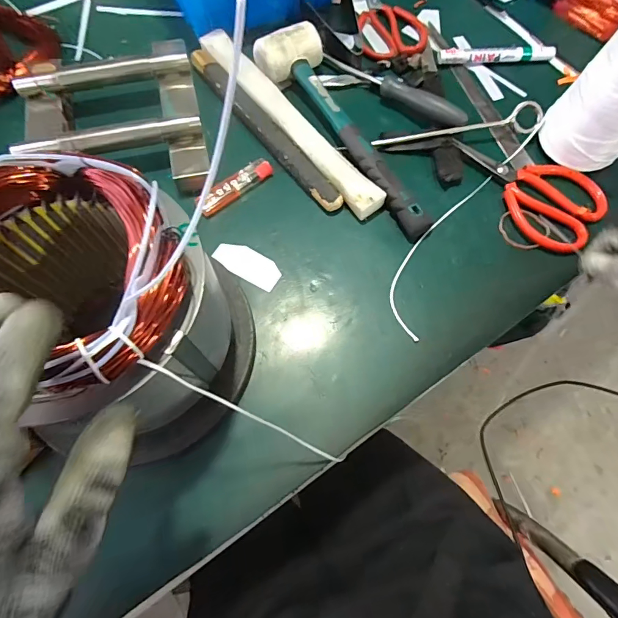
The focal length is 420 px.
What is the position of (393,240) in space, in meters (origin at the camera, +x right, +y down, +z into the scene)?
(0.085, -0.069, 0.414)

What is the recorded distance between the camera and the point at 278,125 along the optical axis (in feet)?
1.462

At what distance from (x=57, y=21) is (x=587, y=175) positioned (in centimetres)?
66.5

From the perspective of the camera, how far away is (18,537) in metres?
0.157

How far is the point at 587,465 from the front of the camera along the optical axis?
1006 mm

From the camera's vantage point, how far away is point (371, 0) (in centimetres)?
52.7

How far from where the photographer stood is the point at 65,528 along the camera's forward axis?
167 millimetres

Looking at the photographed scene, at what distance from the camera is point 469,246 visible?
414mm

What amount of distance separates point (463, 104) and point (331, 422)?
1.260 feet

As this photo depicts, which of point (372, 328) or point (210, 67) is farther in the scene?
point (210, 67)

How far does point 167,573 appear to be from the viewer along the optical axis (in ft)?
1.039

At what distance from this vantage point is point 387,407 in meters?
0.367

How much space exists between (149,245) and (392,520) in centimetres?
39.7

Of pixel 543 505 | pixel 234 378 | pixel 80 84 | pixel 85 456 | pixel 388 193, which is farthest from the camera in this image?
pixel 543 505

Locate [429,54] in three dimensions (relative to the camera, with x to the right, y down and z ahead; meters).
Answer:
(0.148, -0.313, 0.497)

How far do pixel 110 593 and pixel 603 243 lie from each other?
18.63 inches

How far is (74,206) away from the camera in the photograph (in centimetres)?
26.5

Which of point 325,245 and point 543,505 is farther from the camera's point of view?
point 543,505

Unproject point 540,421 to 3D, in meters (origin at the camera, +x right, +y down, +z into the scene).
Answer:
(0.580, 0.280, 1.031)

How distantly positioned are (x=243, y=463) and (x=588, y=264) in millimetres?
341

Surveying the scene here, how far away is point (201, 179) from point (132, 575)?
345 millimetres

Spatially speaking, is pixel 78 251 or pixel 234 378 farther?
pixel 234 378

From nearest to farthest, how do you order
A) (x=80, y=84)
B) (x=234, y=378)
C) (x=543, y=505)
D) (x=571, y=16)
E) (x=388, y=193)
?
(x=234, y=378) < (x=388, y=193) < (x=80, y=84) < (x=571, y=16) < (x=543, y=505)
